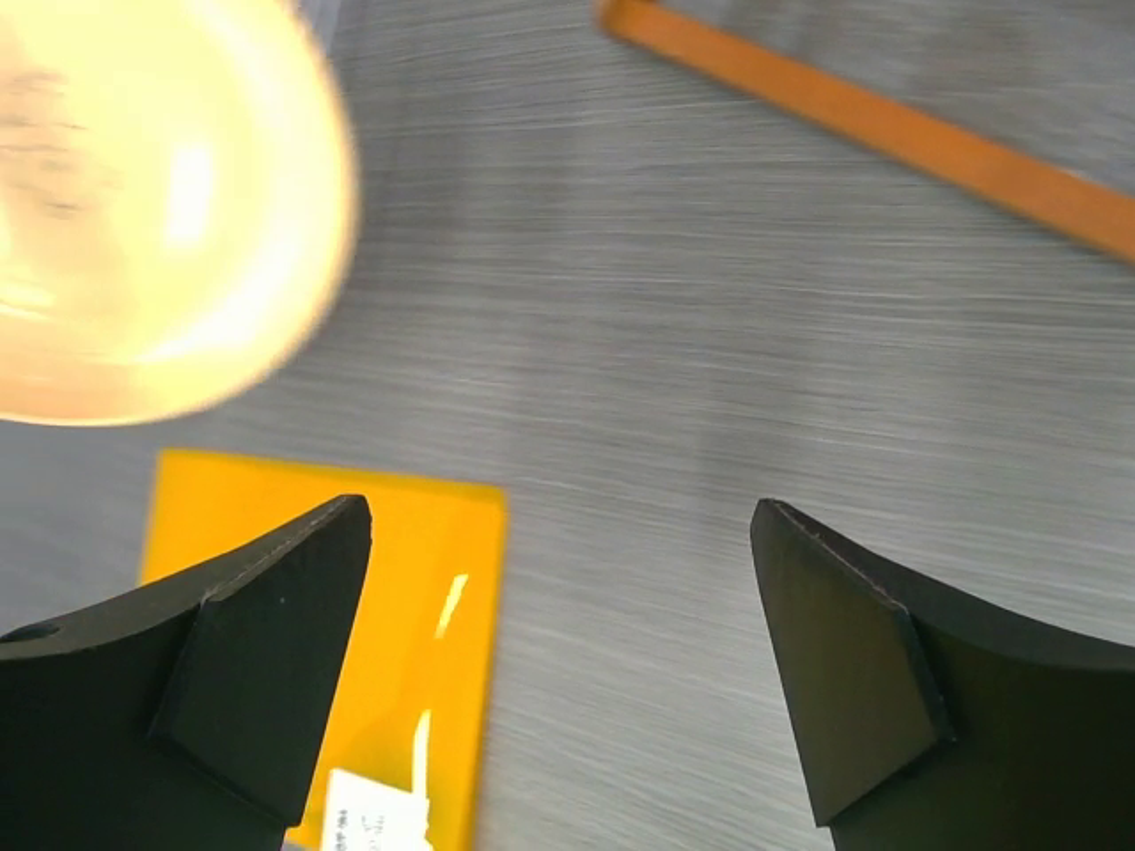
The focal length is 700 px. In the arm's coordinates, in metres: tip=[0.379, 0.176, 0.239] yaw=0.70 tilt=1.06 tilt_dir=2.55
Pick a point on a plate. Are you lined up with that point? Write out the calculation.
Plate: at (144, 197)
Where the gripper would land if lowered vertically: (753, 511)
Error right in the image ≈ -0.180 m
Error up in the image ≈ 0.112 m
Image right, in the arm's axes = (cos(yaw), sin(yaw)) = (cos(0.70), sin(0.70)) = (0.765, 0.644)
Image up, in the arm's axes = (-sin(yaw), cos(yaw)) = (-0.644, 0.765)
Move = error right · image right + error up · image up = -0.180 · (0.765, 0.644) + 0.112 · (-0.644, 0.765) = (-0.210, -0.030) m
Target = tip + move = (0.379, 0.176) + (-0.210, -0.030) = (0.169, 0.146) m
Length of the move = √((-0.210)² + (-0.030)²) = 0.212 m
Lined up (within 0.02 m)? 0.212 ≥ 0.02, so no
